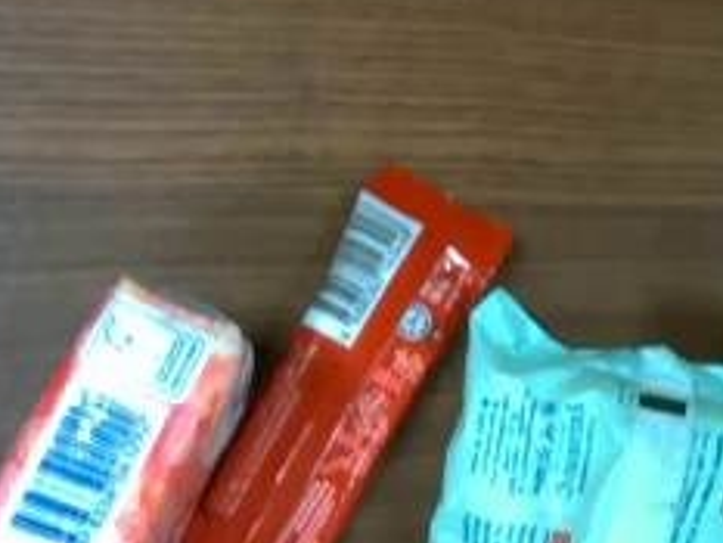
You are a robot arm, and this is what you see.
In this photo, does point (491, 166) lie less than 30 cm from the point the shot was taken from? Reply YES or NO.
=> YES.
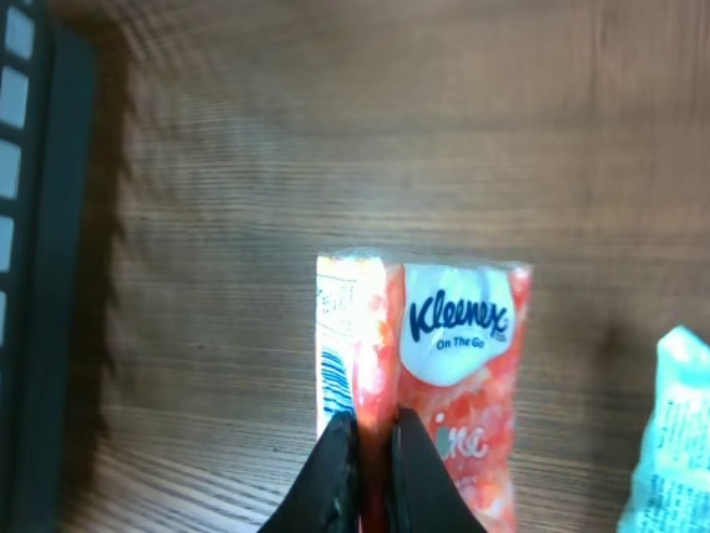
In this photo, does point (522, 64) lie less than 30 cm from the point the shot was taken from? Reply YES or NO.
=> YES.
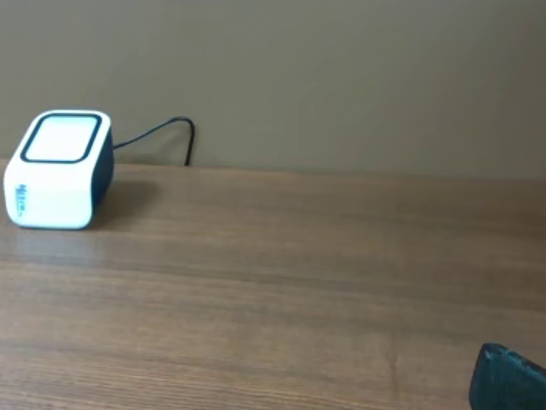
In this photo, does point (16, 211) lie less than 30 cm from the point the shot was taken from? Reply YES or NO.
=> NO.
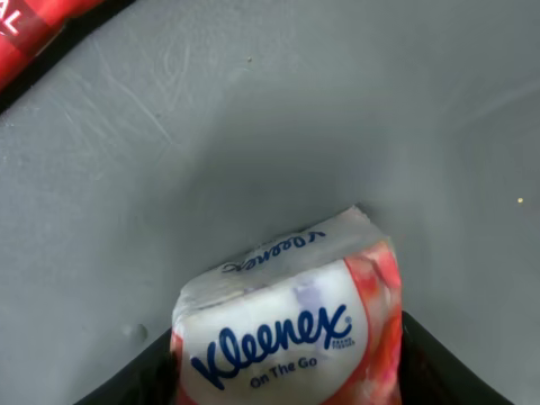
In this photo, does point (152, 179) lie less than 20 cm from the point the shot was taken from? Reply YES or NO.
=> YES.
